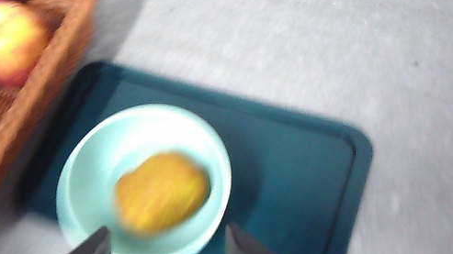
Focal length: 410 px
Along its longest axis, the brown-orange fruit measures 7.3 cm.
The estimated width of the brown-orange fruit is 5.2 cm.
The distance from the camera to the mint-teal bowl is 31.0 cm.
In this image, the depth of the brown-orange fruit is roughly 29.5 cm.
